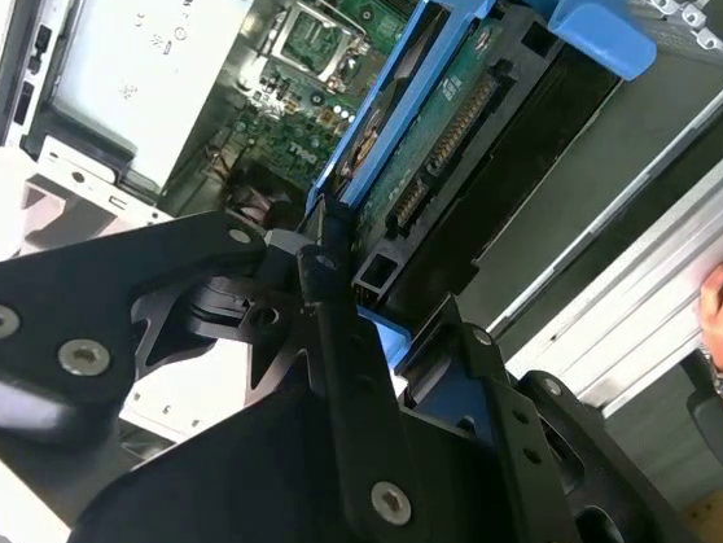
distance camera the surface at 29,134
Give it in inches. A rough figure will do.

The surface at 29,134 sits about 11 inches away.

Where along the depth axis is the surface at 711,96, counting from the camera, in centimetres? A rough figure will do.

I'd estimate 29 centimetres.

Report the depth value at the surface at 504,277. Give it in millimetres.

388 millimetres, roughly.

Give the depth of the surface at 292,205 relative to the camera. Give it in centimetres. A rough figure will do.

Roughly 39 centimetres.

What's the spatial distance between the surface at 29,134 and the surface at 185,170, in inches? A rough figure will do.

Close to 4 inches.

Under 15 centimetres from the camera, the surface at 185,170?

no

